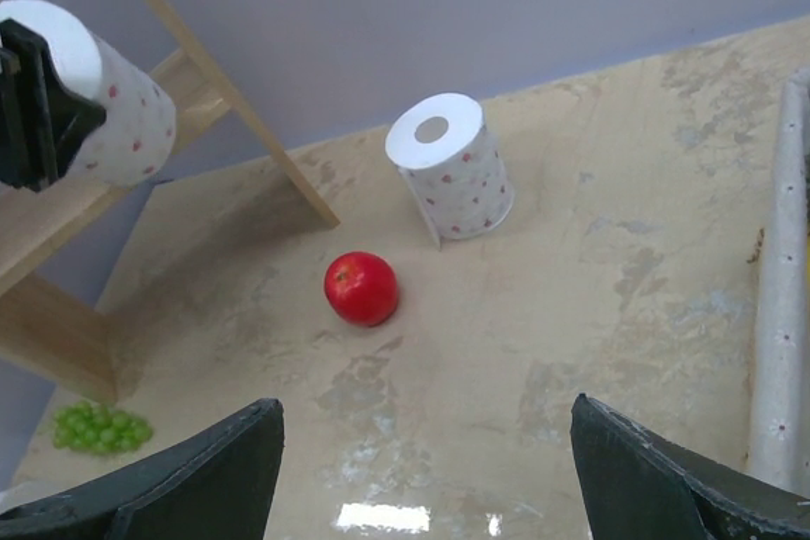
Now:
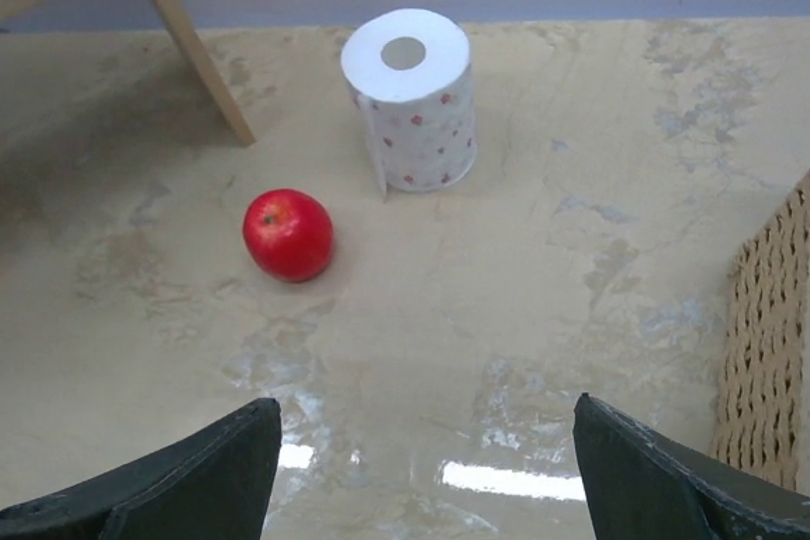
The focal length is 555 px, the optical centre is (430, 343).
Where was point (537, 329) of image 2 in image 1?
[573, 337]
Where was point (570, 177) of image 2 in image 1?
[597, 202]
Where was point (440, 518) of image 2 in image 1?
[493, 508]
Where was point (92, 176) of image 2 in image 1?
[225, 270]
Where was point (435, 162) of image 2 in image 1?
[473, 210]
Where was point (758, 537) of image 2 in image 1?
on the gripper
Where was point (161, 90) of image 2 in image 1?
[272, 198]
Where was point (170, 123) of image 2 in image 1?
[279, 221]
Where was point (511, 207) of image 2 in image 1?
[545, 237]
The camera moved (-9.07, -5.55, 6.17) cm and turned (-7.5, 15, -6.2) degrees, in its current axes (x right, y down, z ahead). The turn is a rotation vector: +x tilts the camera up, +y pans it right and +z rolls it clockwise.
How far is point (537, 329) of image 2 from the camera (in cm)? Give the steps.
In image 1: (573, 337)
Lens distortion: small
Corrected for the turn = (573, 337) rotated by (7.5, -15, 6.2) degrees = (429, 272)
Shift in x = 429 − 537 = -108 px
Pixels from centre = 429 − 430 = -1 px
Depth = (focal length × move right − pixels from centre × move ahead) / shift = (555 × (-9.07) − (-1) × 6.17) / (-108) = (-5033.85 − (-6.17)) / (-108) = -5027.68 / (-108) = 46.6 cm
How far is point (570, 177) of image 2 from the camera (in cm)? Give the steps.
In image 1: (597, 202)
Lens distortion: small
Corrected for the turn = (597, 202) rotated by (7.5, -15, 6.2) degrees = (468, 141)
Shift in x = 468 − 570 = -102 px
Pixels from centre = 468 − 430 = 38 px
Depth = (focal length × move right − pixels from centre × move ahead) / shift = (555 × (-9.07) − 38 × 6.17) / (-102) = (-5033.85 − 234.46) / (-102) = -5268.31 / (-102) = 51.7 cm
